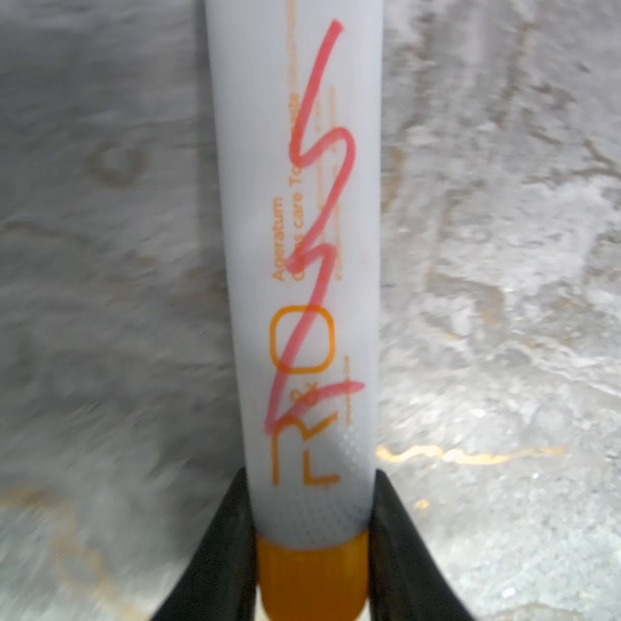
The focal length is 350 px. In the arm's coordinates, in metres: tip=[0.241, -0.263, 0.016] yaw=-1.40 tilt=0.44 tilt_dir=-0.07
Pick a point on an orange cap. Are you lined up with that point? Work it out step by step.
Orange cap: at (314, 585)
Spot straight below the gripper: (318, 496)
Gap right in the picture ≈ -0.003 m
Gap up in the picture ≈ -0.009 m
Picture right, in the arm's axes = (cos(yaw), sin(yaw)) = (cos(-1.40), sin(-1.40)) = (0.170, -0.985)
Picture up, in the arm's axes = (-sin(yaw), cos(yaw)) = (0.985, 0.170)
Move = gap right · picture right + gap up · picture up = -0.003 · (0.170, -0.985) + (-0.009) · (0.985, 0.170) = (-0.009, 0.001) m
New position = tip + move = (0.241, -0.263) + (-0.009, 0.001) = (0.232, -0.262) m
Length of the move = √((-0.009)² + 0.001²) = 0.009 m
Lined up (within 0.02 m)? 0.009 < 0.02, so yes
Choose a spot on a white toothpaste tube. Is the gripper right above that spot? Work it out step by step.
White toothpaste tube: at (293, 53)
Spot straight below the gripper: (318, 496)
Gap right in the picture ≈ -0.007 m
Gap up in the picture ≈ 0.098 m
Picture right, in the arm's axes = (cos(yaw), sin(yaw)) = (cos(-1.40), sin(-1.40)) = (0.170, -0.985)
Picture up, in the arm's axes = (-sin(yaw), cos(yaw)) = (0.985, 0.170)
Move = gap right · picture right + gap up · picture up = -0.007 · (0.170, -0.985) + 0.098 · (0.985, 0.170) = (0.095, 0.024) m
New position = tip + move = (0.241, -0.263) + (0.095, 0.024) = (0.336, -0.239) m
Length of the move = √(0.095² + 0.024²) = 0.098 m
Lined up (within 0.02 m)? 0.098 ≥ 0.02, so no
